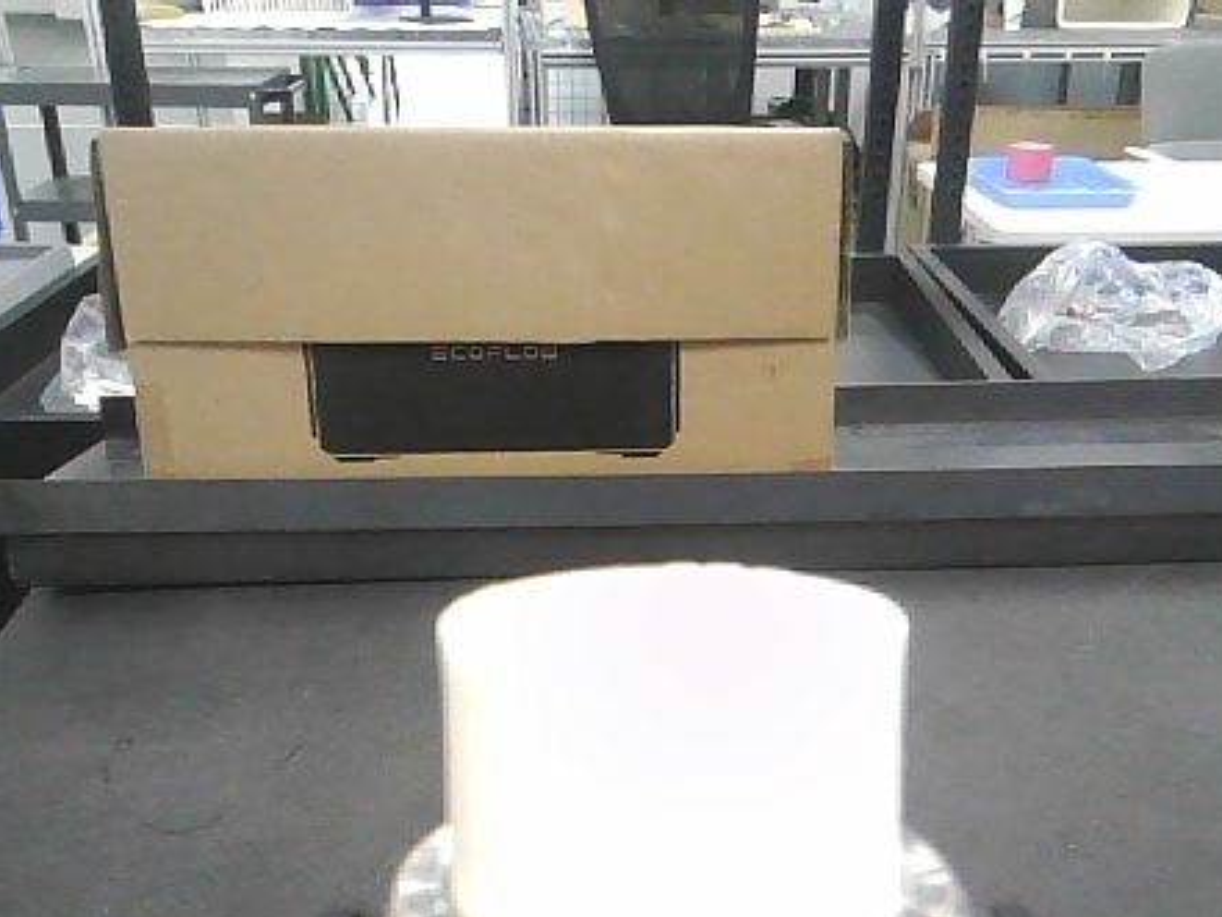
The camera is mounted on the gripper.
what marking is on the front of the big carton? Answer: it has a dark panel with rounded lower corners and light lettering near the top.
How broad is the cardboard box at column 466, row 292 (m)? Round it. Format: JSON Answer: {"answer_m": 0.22}
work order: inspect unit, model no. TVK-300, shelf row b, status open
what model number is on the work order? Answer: TVK-300
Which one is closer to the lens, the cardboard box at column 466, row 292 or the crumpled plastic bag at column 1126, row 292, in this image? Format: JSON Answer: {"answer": "cardboard box"}
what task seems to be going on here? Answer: it's not clear, but the camera is facing a carton on a dark tray, so it may be some kind of box handling.
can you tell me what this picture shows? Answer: a brown carton sits in a dark tray in a cluttered workspace, with a bright white rounded object up close and clear plastic, tables and a chair farther back.
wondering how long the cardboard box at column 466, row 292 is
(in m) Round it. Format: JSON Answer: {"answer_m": 0.47}
